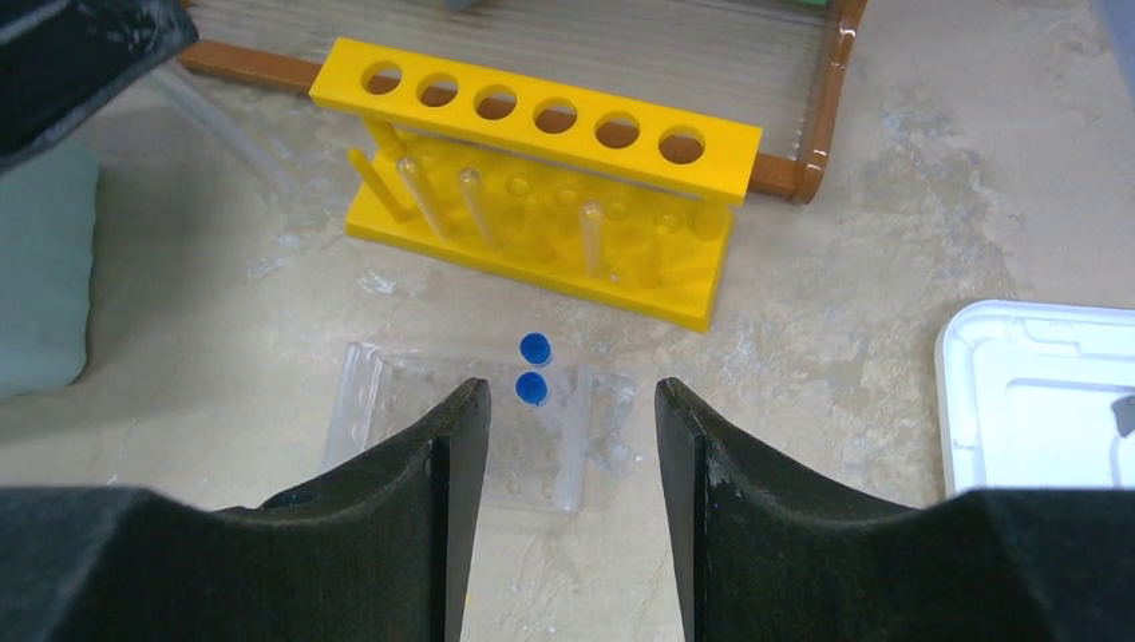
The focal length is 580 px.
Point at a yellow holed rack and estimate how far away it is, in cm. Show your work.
Pixel: (561, 186)
Edges: (370, 131), (730, 229)
Apparent size = sqrt((730 - 370)^2 + (229 - 131)^2) = 373 px
Real size ≈ 22.3 cm
Distance from the camera = focal length * real size / apparent size = 580 * 22.3 / 373 = 34.7 cm
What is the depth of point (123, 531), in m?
0.034
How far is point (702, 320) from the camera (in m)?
0.328
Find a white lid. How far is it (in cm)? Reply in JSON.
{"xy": [1033, 360], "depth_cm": 30.7}
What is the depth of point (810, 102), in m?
0.373
